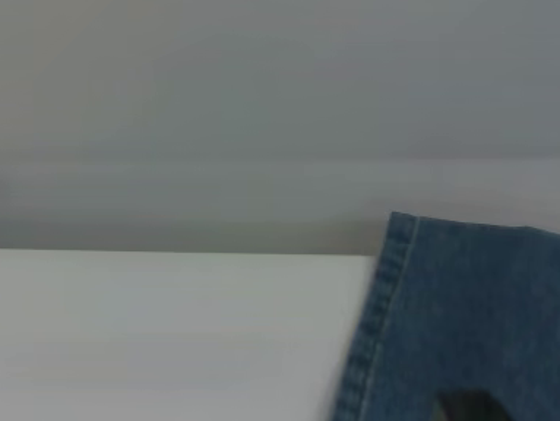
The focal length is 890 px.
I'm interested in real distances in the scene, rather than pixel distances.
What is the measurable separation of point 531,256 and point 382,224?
10.6 centimetres

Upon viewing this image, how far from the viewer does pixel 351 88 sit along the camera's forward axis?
0.561 metres

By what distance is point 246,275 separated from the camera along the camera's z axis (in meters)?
0.567

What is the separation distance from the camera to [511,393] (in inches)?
20.67

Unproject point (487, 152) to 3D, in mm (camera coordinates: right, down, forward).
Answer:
(138, -38, 611)

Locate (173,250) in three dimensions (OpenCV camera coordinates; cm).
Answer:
(-7.6, 2.9, 63.3)

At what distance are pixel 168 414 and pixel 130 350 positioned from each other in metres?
0.048

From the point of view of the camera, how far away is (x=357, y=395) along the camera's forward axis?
52.0cm

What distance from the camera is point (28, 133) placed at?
22.56 inches

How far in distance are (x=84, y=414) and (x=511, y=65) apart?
32.6 centimetres

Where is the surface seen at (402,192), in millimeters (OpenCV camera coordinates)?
(84, -12, 625)

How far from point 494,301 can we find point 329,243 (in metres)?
0.127

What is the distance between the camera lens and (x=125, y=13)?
50.5cm

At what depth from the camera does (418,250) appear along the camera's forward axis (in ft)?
1.888

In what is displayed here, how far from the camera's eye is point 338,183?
0.619 m

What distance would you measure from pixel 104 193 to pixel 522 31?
0.944 feet

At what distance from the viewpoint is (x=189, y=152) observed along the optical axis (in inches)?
23.39

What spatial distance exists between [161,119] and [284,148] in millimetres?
84
